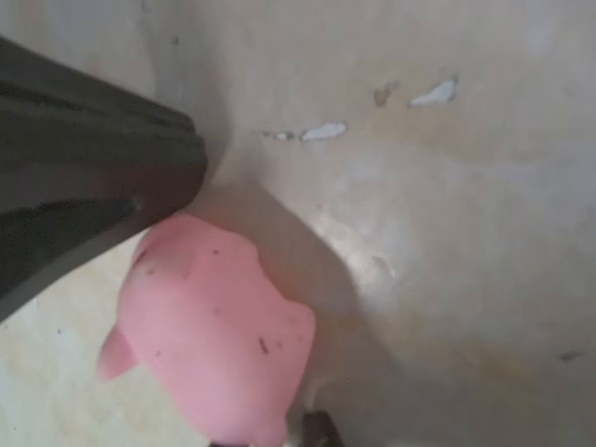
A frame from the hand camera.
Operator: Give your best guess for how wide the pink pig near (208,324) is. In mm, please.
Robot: 39 millimetres or so.
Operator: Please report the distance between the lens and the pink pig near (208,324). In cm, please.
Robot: 7.7 centimetres.
